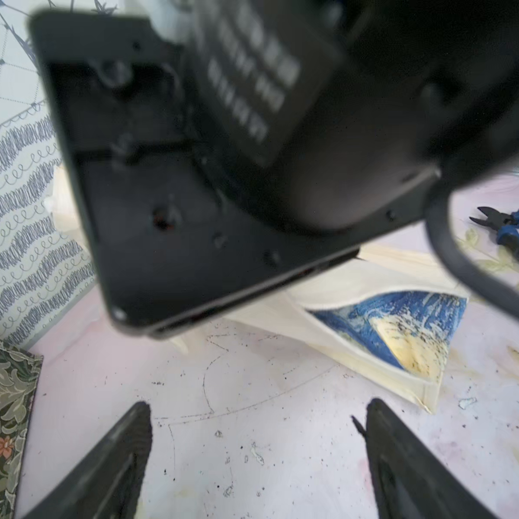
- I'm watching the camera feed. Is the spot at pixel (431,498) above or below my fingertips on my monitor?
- Below.
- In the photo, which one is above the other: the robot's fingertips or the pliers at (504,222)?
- The pliers at (504,222).
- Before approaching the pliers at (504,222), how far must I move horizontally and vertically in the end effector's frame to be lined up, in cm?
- Right by 32.7 centimeters; down by 5.4 centimeters.
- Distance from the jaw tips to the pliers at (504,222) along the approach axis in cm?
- Around 29.8 centimeters.
